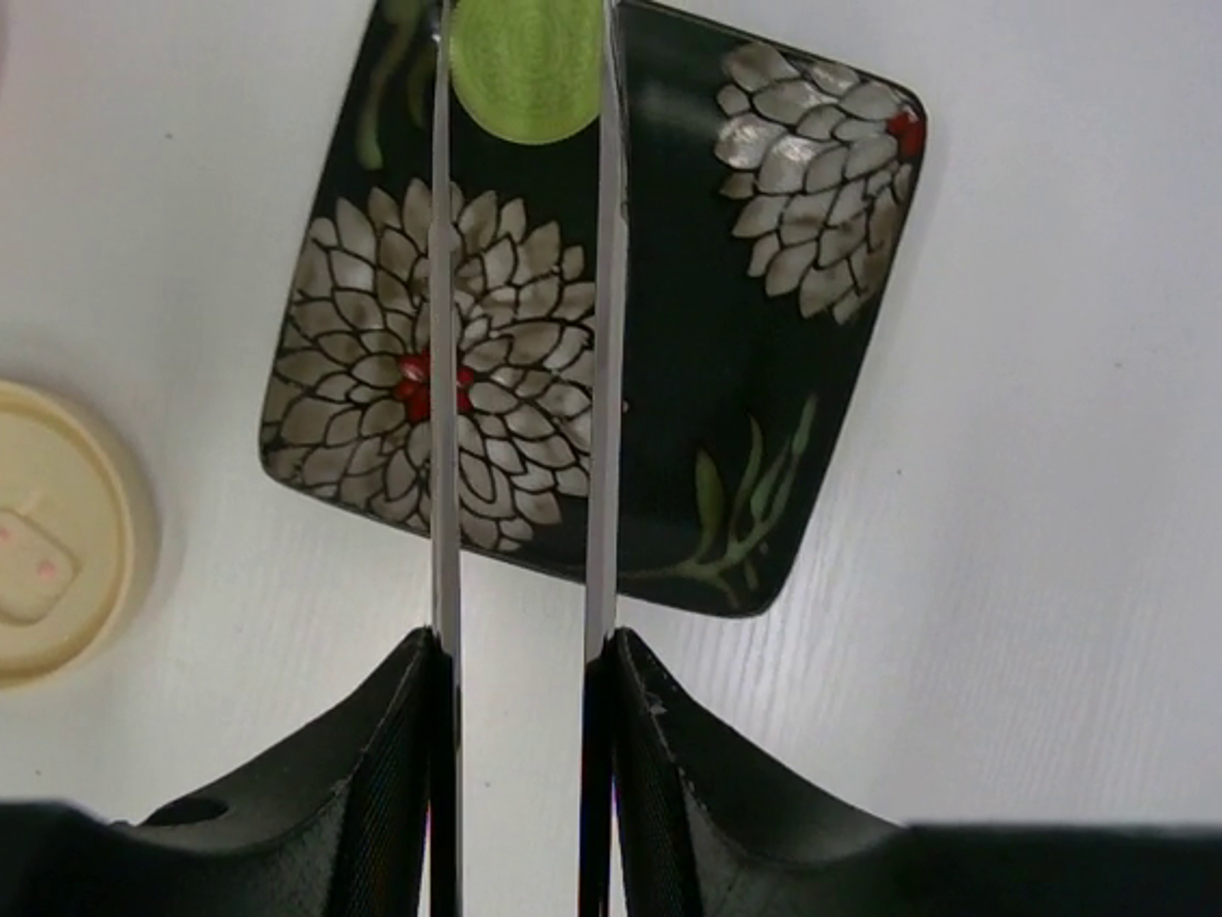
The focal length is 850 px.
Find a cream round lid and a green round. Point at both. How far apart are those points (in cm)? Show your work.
Cream round lid: at (3, 528), depth ≈ 31.8 cm
Green round: at (526, 55), depth ≈ 19.8 cm
Gap in the image plane ≈ 23.0 cm
Depth gap = 31.8 - 19.8 = 12.0 cm
Total distance = sqrt(gap in the image plane^2 + depth gap^2) = sqrt(23.0^2 + 12.0^2) = 25.9 cm
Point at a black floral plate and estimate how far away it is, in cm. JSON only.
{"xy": [775, 156], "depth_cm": 29.5}
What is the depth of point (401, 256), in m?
0.301
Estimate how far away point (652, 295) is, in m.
0.304
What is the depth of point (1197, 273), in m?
0.309
